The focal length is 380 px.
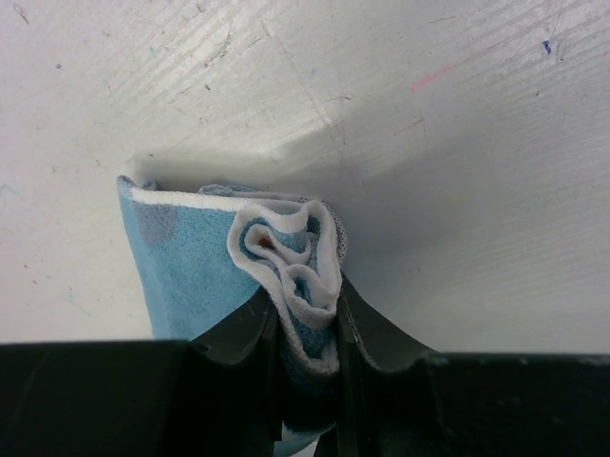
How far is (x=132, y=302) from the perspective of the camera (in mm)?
243

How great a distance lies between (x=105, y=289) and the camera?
0.794 feet

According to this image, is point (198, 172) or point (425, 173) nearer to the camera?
point (425, 173)

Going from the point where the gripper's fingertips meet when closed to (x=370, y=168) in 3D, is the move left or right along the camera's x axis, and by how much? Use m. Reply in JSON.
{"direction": "right", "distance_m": 0.024}

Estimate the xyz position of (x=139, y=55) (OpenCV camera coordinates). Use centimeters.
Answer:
(-6.5, -6.7, 14.0)

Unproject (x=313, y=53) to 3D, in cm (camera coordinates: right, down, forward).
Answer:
(0.0, -6.0, 12.5)

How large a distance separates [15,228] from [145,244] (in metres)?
0.116

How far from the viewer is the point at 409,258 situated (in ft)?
0.546

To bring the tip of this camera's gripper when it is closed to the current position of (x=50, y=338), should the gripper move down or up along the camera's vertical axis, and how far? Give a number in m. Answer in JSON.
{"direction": "down", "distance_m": 0.069}

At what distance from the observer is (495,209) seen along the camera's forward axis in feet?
0.468

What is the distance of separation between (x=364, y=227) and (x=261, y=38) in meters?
0.083

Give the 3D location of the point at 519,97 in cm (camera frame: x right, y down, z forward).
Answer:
(6.6, -4.3, 11.7)

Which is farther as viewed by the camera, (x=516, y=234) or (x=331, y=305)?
(x=516, y=234)

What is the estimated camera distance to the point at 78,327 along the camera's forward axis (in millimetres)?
282

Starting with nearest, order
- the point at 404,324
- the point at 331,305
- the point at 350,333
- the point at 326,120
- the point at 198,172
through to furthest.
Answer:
1. the point at 350,333
2. the point at 331,305
3. the point at 326,120
4. the point at 198,172
5. the point at 404,324

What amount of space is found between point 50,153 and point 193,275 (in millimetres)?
94

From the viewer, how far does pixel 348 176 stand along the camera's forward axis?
149mm

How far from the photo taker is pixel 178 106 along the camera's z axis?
0.488 ft

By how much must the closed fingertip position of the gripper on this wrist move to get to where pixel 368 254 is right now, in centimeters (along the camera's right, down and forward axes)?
(2.7, -0.9, 2.1)

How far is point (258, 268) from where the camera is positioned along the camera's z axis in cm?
12.7

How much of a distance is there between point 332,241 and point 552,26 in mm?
93

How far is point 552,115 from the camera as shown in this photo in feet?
0.388

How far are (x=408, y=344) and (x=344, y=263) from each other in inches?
4.02

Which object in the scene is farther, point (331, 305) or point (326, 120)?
point (326, 120)

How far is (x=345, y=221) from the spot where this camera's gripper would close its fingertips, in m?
0.031

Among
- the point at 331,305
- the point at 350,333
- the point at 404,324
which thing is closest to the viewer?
the point at 350,333

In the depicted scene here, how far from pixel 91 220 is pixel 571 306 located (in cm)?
24.1
